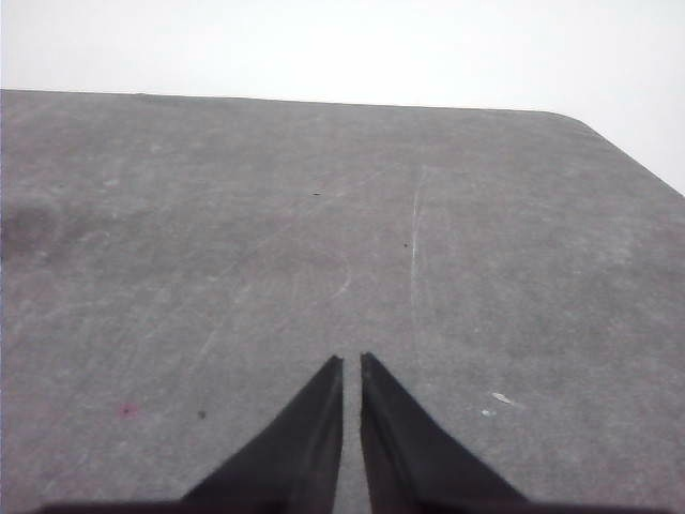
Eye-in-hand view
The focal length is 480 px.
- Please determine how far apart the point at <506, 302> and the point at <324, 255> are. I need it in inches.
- 5.3 inches.
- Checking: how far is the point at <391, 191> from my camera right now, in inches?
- 18.3 inches.
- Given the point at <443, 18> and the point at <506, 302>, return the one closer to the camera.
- The point at <506, 302>.
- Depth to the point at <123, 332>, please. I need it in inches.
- 11.2 inches.
